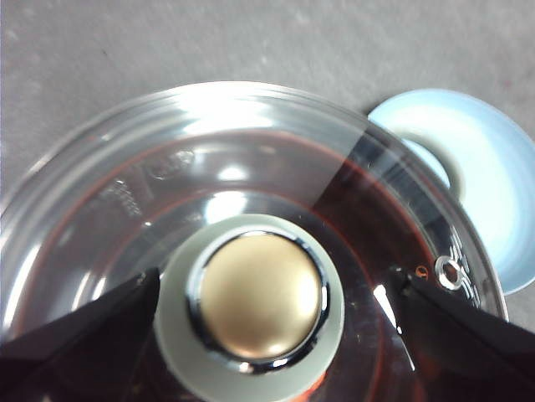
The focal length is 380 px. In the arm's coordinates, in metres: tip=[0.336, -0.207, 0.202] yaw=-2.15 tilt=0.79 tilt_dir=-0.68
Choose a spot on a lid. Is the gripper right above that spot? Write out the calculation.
Lid: pixel (216, 183)
Going straight down, the gripper lands at: (276, 292)
Gap right in the picture ~ -0.027 m
Gap up in the picture ~ 0.078 m
Picture right, in the arm's axes = (cos(yaw), sin(yaw)) = (cos(-2.15), sin(-2.15)) = (-0.547, -0.837)
Picture up, in the arm's axes = (-sin(yaw), cos(yaw)) = (0.837, -0.547)
Move = gap right * picture right + gap up * picture up = -0.027 * (-0.547, -0.837) + 0.078 * (0.837, -0.547) = (0.080, -0.020) m
Target = tip + move = (0.336, -0.207) + (0.080, -0.020) = (0.416, -0.227) m
Distance to move = sqrt(0.080**2 + (-0.020)**2) = 0.082 m
Lined up (within 0.02 m)? 0.082 >= 0.02, so no
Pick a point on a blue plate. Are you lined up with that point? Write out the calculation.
Blue plate: pixel (480, 152)
Going straight down, the gripper lands at: (276, 292)
Gap right in the picture ~ 0.220 m
Gap up in the picture ~ 0.172 m
Picture right, in the arm's axes = (cos(yaw), sin(yaw)) = (cos(-2.15), sin(-2.15)) = (-0.547, -0.837)
Picture up, in the arm's axes = (-sin(yaw), cos(yaw)) = (0.837, -0.547)
Move = gap right * picture right + gap up * picture up = 0.220 * (-0.547, -0.837) + 0.172 * (0.837, -0.547) = (0.024, -0.278) m
Target = tip + move = (0.336, -0.207) + (0.024, -0.278) = (0.360, -0.485) m
Distance to move = sqrt(0.024**2 + (-0.278)**2) = 0.279 m
Lined up (within 0.02 m)? 0.279 >= 0.02, so no
